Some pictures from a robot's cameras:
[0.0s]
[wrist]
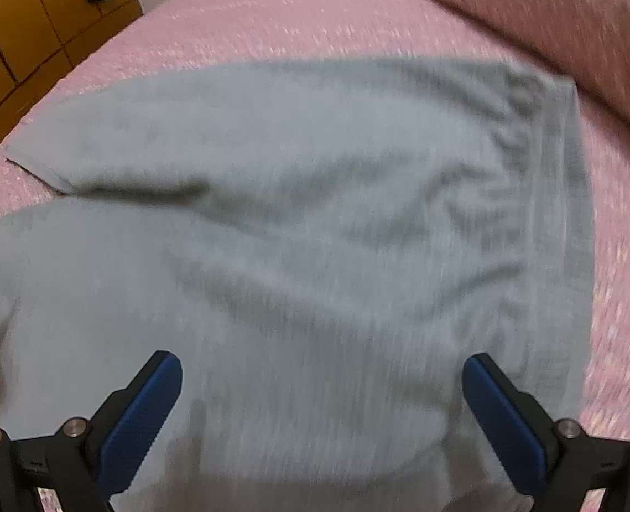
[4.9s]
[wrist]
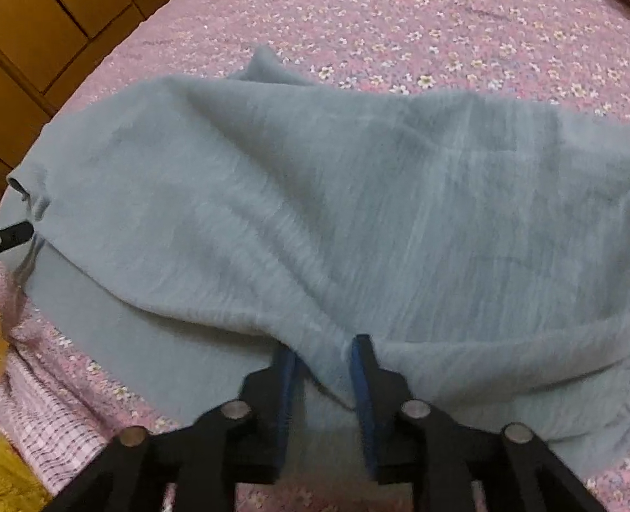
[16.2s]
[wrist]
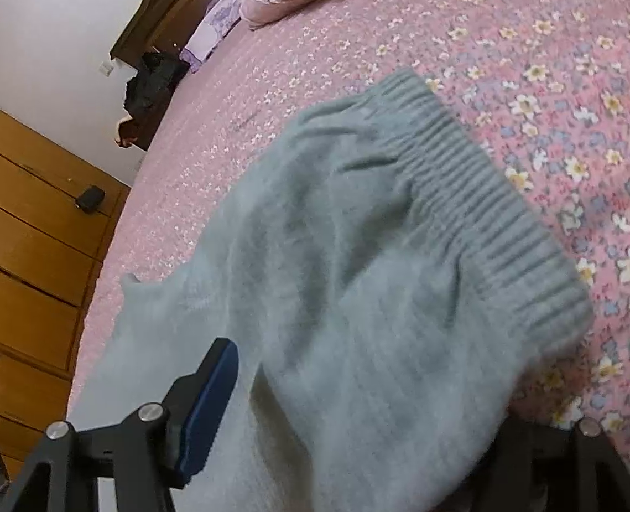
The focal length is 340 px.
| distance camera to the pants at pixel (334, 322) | 10.8 centimeters |
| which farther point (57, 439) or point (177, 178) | point (177, 178) |
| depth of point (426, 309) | 8.3 centimeters |
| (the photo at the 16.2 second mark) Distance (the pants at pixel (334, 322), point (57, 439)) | 9.0 centimeters |
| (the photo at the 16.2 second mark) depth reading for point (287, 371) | 11.0 centimeters |
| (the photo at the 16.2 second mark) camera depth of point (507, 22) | 12.2 centimeters |
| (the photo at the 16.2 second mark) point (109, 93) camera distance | 175.1 centimeters |
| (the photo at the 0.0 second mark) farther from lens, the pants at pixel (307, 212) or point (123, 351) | the pants at pixel (307, 212) |
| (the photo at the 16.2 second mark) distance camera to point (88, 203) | 188.9 centimeters |
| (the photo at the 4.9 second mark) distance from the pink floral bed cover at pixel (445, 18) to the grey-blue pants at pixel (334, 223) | 21.0 centimeters |
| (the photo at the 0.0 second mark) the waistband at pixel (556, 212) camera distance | 17.3 centimeters |
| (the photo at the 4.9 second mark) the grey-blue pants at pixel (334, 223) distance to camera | 13.7 centimeters |
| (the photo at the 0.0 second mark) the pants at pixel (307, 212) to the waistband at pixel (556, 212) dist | 15.8 centimeters |
